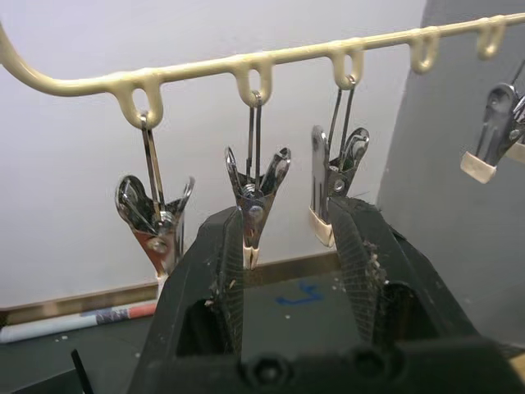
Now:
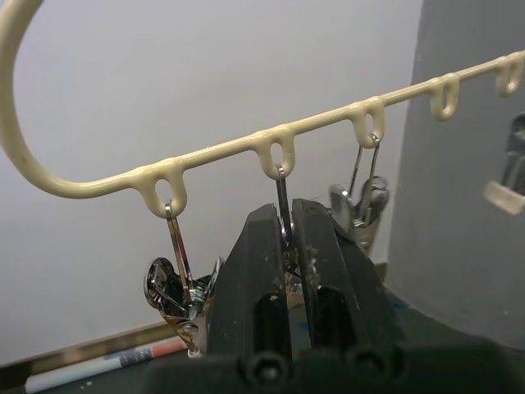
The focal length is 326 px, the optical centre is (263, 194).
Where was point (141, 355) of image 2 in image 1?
[117, 314]
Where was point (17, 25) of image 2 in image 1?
out of view
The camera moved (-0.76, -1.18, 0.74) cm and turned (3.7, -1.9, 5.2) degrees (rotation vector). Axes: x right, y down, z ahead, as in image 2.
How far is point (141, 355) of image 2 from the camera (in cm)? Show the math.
In image 1: (117, 314)
Lens distortion: small
Without the rotation = (117, 314) rotated by (-3.7, 1.9, -5.2) degrees = (138, 349)
Shift in y = 349 − 355 = -6 px, too small to triangulate
Depth by eye ≈ 88.7 cm
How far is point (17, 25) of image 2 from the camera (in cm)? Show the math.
In image 1: out of view, so can't triangulate
Depth by eye ≈ 10.3 cm
